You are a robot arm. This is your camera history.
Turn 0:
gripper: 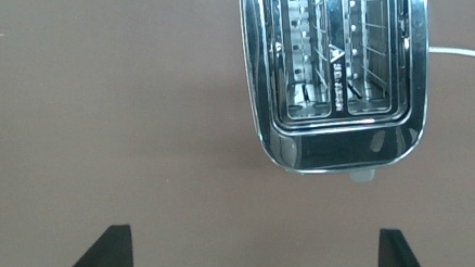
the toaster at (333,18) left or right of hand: right
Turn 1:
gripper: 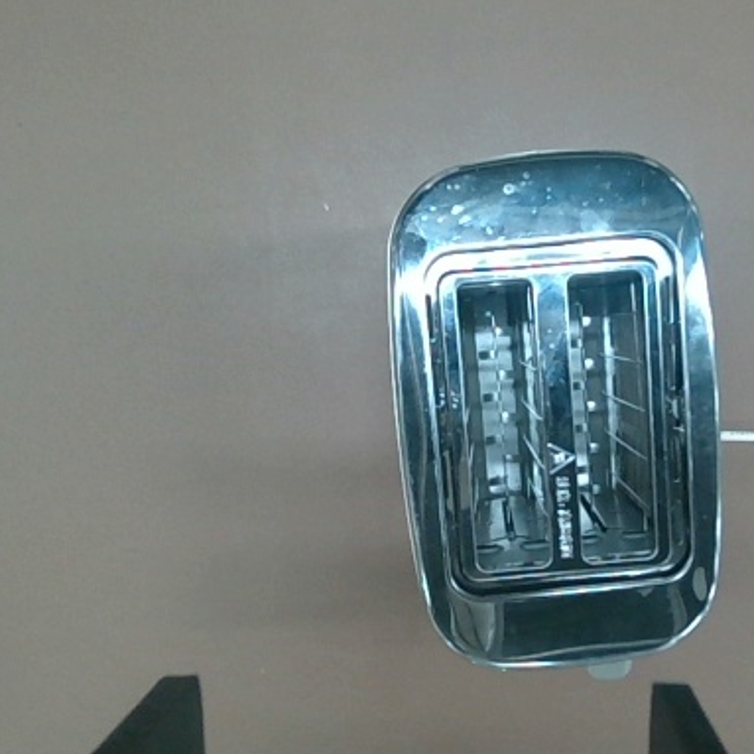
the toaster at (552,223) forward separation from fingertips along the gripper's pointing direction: 0.202 m
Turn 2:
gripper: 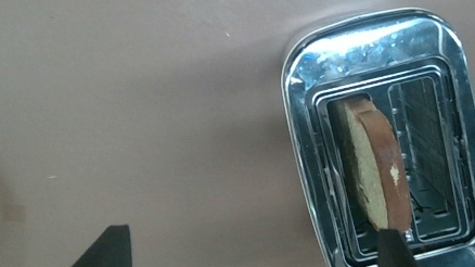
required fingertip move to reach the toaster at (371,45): right 0.079 m / up 0.071 m / forward 0.176 m
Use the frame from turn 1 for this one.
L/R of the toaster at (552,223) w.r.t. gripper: right
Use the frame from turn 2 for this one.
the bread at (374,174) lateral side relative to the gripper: right
